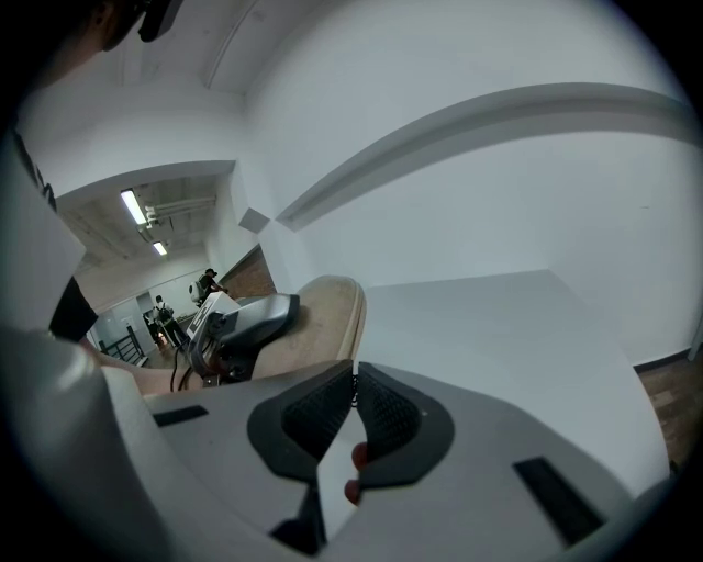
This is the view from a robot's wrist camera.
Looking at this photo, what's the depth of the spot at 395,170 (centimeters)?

roughly 77.4cm

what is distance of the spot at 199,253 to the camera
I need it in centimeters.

roughly 424.4cm

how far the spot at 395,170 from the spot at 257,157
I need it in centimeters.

roughly 131.0cm

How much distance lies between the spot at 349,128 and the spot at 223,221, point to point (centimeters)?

roughly 296.5cm

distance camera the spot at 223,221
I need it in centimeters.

roughly 247.5cm

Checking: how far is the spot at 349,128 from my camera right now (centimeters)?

roughly 67.7cm

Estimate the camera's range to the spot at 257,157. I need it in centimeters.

roughly 119.6cm

